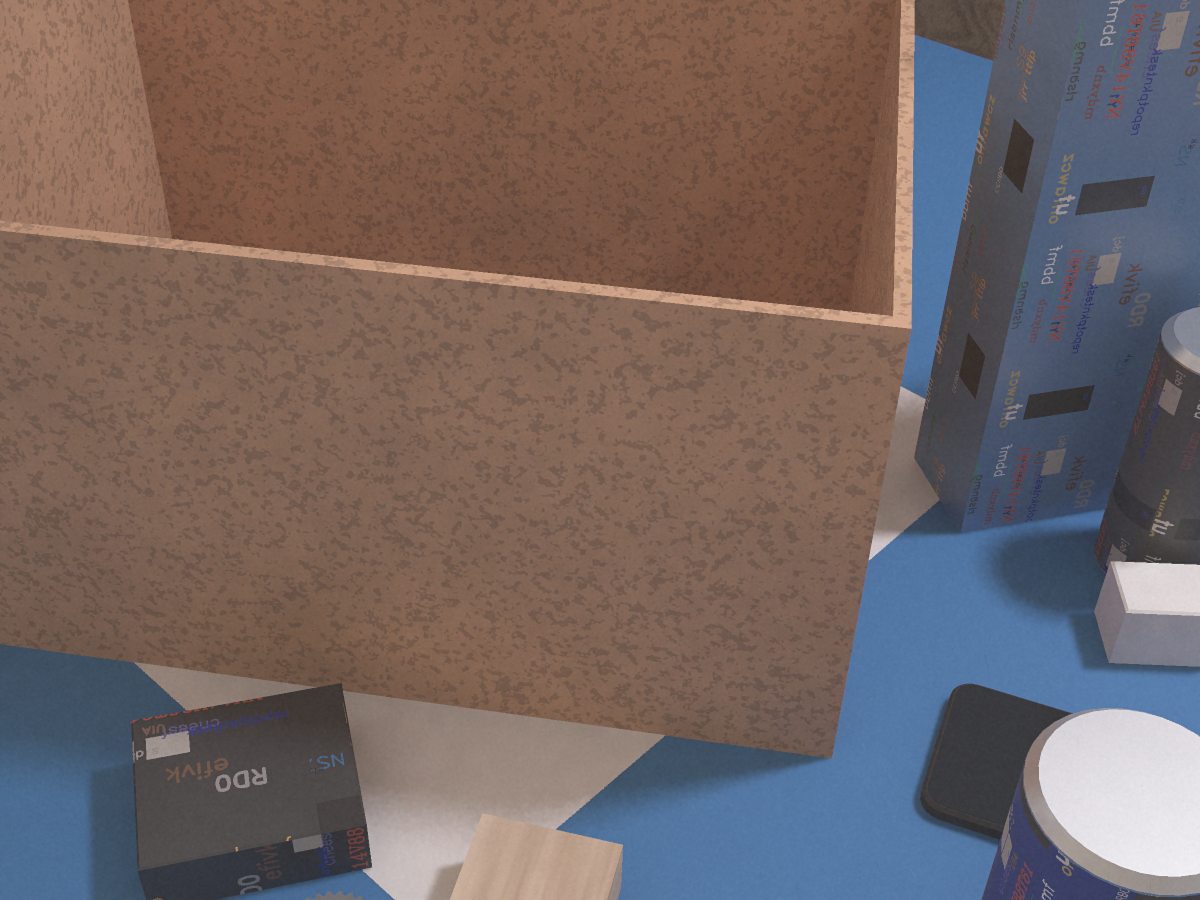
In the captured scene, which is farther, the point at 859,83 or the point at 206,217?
the point at 206,217

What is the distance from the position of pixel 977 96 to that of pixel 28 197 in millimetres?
659

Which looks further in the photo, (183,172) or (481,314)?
(183,172)

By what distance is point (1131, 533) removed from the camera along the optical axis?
0.70 meters

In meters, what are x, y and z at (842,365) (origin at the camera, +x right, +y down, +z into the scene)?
(0.081, -0.028, 0.518)

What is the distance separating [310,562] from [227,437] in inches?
2.61

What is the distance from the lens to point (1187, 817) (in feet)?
1.62

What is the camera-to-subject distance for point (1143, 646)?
681 mm

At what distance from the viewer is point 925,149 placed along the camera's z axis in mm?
1034

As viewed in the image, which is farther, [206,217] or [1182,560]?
[206,217]

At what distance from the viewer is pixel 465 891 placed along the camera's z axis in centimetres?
56.2

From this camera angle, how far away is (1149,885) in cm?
47.7

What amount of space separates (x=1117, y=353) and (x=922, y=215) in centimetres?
29.3

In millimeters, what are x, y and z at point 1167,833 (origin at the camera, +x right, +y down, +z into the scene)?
(178, 120, 489)

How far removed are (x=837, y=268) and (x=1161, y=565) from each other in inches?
9.58

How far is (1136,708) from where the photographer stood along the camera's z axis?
671 mm

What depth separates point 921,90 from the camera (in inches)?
43.22

